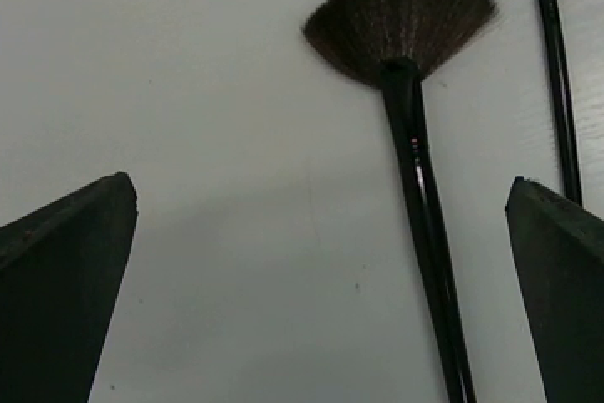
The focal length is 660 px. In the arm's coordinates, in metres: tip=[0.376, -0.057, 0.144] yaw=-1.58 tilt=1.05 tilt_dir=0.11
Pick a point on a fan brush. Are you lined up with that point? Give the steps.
Fan brush: pixel (417, 183)
Going straight down, the gripper lands at: (396, 202)
Error right in the picture ≈ 0.010 m
Error up in the picture ≈ 0.008 m
Picture right, in the arm's axes = (cos(yaw), sin(yaw)) = (cos(-1.58), sin(-1.58)) = (-0.009, -1.000)
Picture up, in the arm's axes = (-sin(yaw), cos(yaw)) = (1.000, -0.009)
Move = error right * picture right + error up * picture up = 0.010 * (-0.009, -1.000) + 0.008 * (1.000, -0.009) = (0.008, -0.010) m
New position = tip + move = (0.376, -0.057) + (0.008, -0.010) = (0.384, -0.067) m
Distance to move = sqrt(0.008^2 + (-0.010)^2) = 0.013 m
Lined up (within 0.02 m)? 0.013 < 0.02, so yes
